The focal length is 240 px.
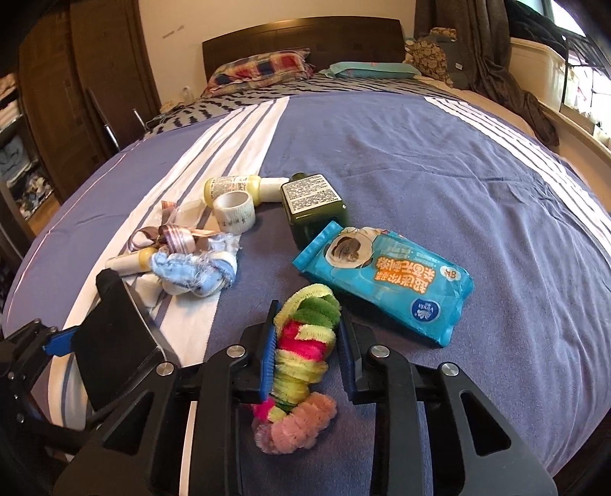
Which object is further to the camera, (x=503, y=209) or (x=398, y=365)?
(x=503, y=209)

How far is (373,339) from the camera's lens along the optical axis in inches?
3.58

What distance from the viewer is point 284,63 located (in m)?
1.043

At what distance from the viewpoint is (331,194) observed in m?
0.166

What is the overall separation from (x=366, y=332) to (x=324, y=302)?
2.3cm

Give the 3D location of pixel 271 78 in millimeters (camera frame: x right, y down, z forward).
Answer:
(-196, -1015, 1095)

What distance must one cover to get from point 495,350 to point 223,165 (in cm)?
36.3

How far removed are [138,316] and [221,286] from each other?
0.196 feet

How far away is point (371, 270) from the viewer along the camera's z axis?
0.119 m

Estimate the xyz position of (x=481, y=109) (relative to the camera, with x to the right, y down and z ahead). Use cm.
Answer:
(64.4, -51.7, 55.5)

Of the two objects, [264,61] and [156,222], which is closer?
[156,222]

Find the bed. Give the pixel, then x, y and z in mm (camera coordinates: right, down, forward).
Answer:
(420, 172), at (128, -88, 228)

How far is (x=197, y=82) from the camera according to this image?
1.396 metres

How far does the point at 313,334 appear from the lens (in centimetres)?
9.6

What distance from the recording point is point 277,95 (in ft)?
2.570

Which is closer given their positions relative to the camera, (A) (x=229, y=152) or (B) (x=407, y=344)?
(B) (x=407, y=344)

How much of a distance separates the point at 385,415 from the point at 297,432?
0.047m

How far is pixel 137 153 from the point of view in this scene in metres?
0.558
